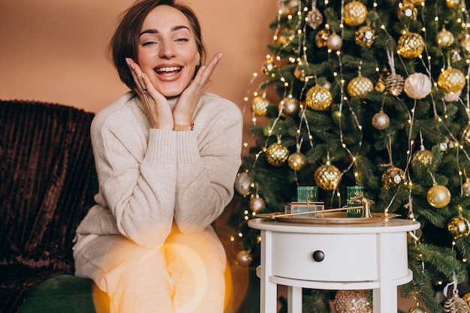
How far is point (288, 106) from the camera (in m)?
1.823
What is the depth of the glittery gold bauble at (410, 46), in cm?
163.1
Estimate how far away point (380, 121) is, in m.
1.603
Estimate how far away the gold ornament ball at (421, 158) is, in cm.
155.3
